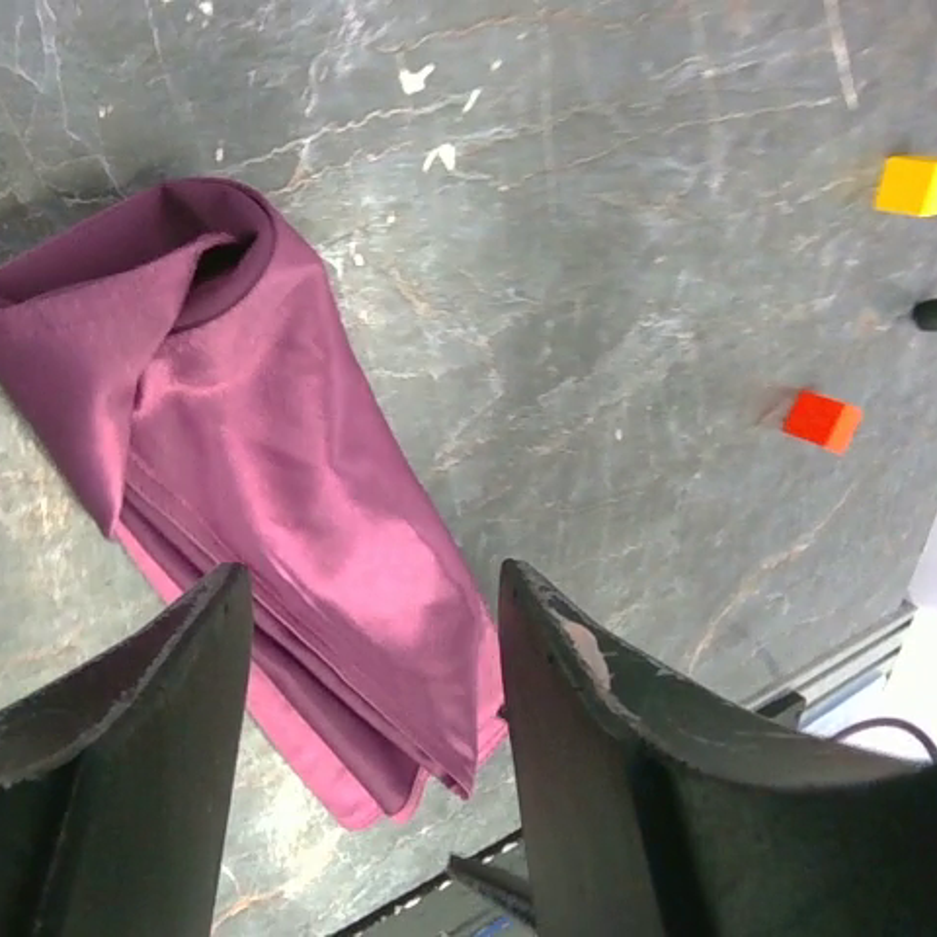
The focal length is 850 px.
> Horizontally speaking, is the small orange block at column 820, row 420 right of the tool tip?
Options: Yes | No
Yes
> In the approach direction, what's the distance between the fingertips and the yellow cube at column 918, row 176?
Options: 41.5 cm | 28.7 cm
28.7 cm
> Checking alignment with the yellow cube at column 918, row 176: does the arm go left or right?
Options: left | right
right
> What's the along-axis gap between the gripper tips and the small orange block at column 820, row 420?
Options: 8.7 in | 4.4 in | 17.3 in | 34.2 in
8.7 in
